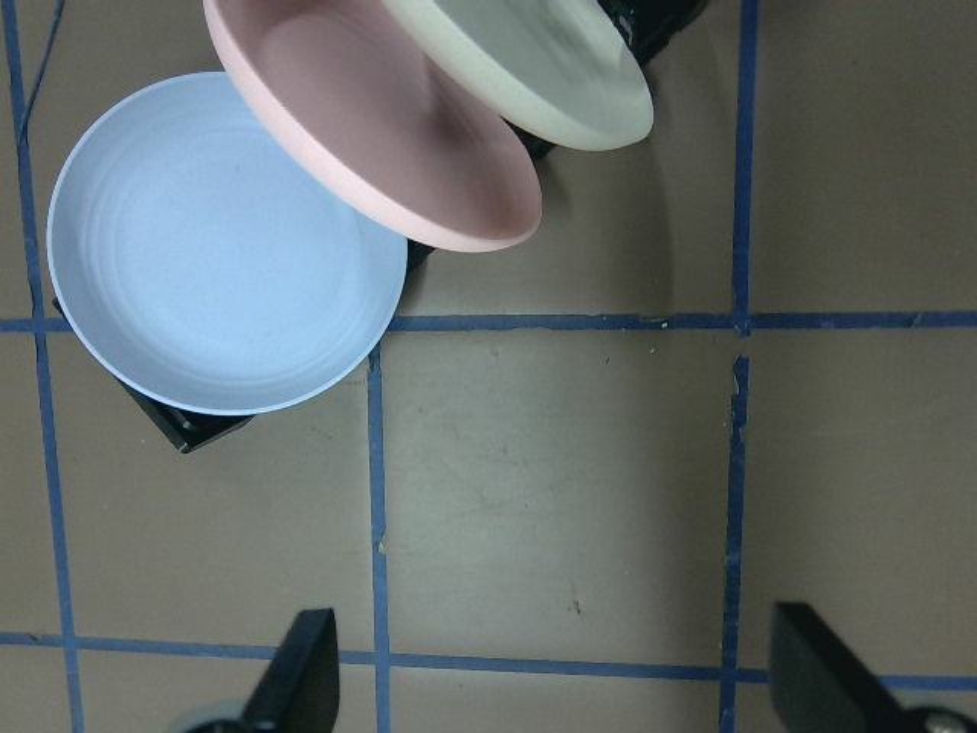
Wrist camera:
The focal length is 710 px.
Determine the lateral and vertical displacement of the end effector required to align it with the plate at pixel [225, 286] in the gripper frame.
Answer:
188 millimeters to the left, 77 millimeters up.
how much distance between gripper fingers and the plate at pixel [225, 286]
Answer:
About 367 millimeters.
